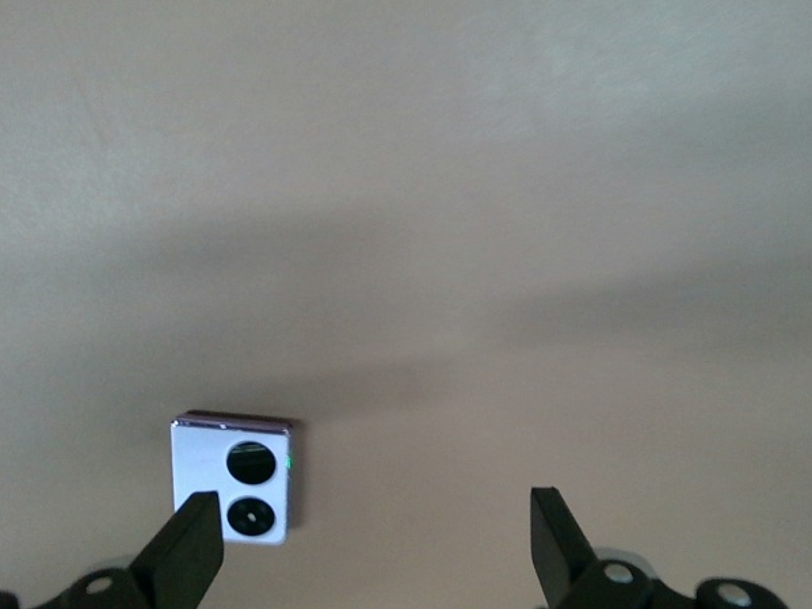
[request] Determine whether the phone @ (233, 478) is within 44 cm of the end-effector fingertips. Yes or no?
[reply] Yes.
